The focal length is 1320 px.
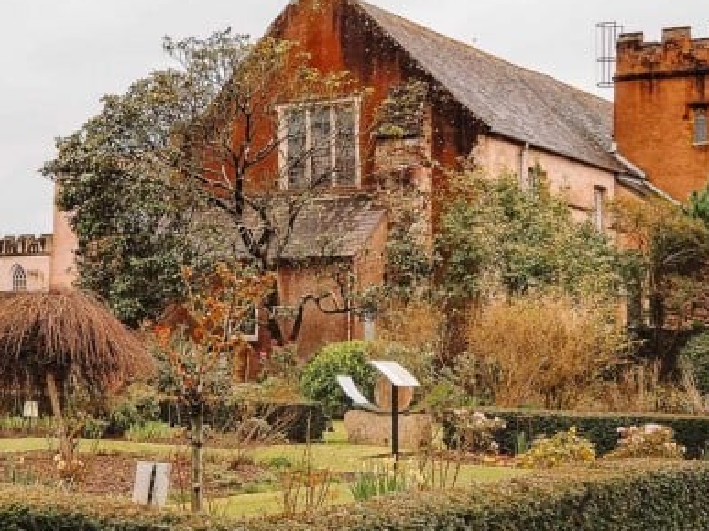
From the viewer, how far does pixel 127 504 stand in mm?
9192

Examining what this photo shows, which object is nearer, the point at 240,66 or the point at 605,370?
the point at 605,370

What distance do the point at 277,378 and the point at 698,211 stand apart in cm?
1133

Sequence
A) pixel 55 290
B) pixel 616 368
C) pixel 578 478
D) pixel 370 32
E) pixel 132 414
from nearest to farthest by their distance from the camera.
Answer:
1. pixel 578 478
2. pixel 55 290
3. pixel 132 414
4. pixel 616 368
5. pixel 370 32

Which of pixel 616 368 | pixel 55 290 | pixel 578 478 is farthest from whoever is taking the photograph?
pixel 616 368

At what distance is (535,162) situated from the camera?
35177 millimetres

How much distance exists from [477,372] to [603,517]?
13638 mm

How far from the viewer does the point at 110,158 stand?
31.0 metres

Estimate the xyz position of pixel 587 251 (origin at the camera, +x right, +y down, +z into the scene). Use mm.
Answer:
(5338, -311, 30635)

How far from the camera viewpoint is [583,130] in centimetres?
4152

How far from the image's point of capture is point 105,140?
102 feet

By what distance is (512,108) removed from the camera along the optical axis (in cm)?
3698

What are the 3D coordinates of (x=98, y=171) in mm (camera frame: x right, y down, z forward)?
(-6048, -2229, 30802)

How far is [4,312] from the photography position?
623 inches

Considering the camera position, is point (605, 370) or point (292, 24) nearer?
point (605, 370)

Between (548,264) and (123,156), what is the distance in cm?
1026

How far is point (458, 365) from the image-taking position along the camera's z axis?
25.1 meters

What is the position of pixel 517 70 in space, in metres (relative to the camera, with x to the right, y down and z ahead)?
(5.23, -6.28, 42.94)

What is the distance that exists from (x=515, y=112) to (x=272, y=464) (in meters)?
20.2

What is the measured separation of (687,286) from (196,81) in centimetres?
1288

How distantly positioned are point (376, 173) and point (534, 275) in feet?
18.0

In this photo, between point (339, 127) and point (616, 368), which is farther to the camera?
point (339, 127)

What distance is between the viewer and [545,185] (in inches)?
1289
